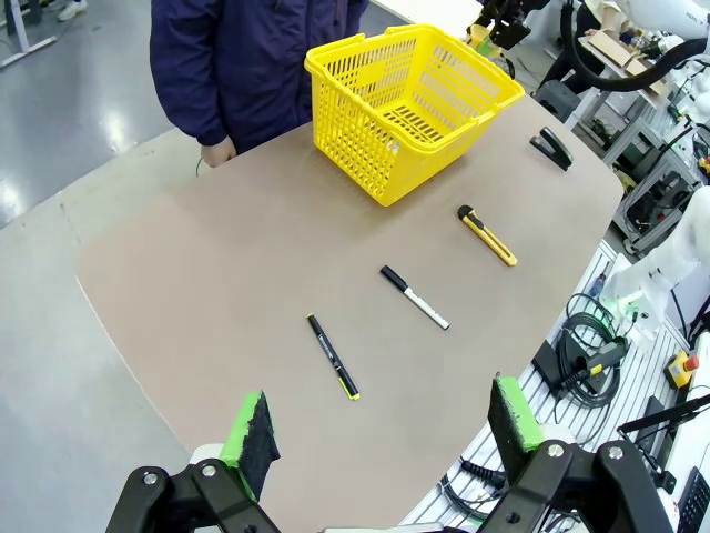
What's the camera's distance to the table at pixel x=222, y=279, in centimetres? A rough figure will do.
56 cm from the camera.
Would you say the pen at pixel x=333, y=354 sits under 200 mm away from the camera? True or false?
False
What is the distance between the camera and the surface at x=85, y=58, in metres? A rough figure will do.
Somewhere near 1.96 m.
